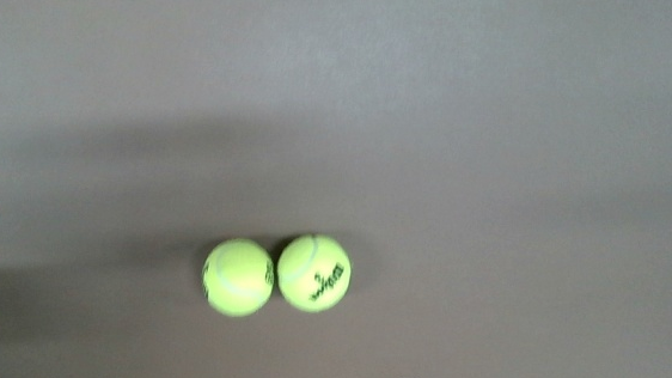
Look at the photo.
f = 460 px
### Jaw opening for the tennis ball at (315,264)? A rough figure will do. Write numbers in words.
Six centimetres

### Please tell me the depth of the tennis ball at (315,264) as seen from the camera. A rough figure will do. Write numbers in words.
Forty-one centimetres

